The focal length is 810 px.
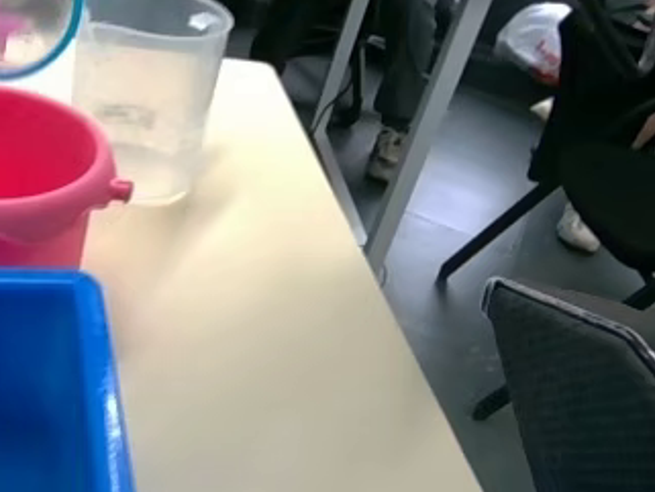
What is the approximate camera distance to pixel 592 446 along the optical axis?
0.260 feet

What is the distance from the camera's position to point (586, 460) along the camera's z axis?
0.081 m

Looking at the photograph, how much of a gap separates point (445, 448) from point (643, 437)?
300mm

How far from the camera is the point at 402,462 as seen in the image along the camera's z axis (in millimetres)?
349

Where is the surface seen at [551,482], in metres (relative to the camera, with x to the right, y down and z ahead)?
(0.023, 0.025, 0.088)

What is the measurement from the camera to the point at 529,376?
0.308ft

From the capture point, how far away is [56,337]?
0.865 feet

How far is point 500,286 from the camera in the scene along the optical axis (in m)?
0.103

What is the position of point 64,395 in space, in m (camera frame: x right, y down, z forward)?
(-0.091, 0.051, 0.264)

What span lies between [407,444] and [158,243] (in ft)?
0.571

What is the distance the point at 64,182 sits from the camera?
14.01 inches

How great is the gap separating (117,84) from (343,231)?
167 millimetres

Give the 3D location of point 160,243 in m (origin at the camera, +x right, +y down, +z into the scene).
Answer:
(-0.094, -0.001, 0.438)

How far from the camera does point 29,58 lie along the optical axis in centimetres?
37.2

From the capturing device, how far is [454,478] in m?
0.348
